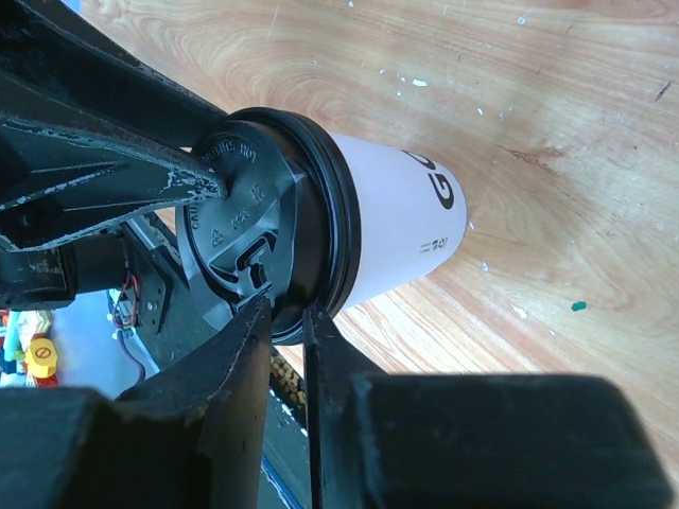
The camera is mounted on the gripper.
As seen in the photo, which lies farther from the camera: the surface at (555,227) or the surface at (93,81)?
Answer: surface at (555,227)
Measure the straight-line distance from the surface at (93,81) to the surface at (491,216). In centimeters, please. Just the number.
Answer: 17.9
How much distance separates the camera from the surface at (28,163)? In centimeters, please. Just the number.
Answer: 14.1
Please report the distance between the lens and the surface at (587,147). In centimeters, please. Just the number.
Answer: 19.2
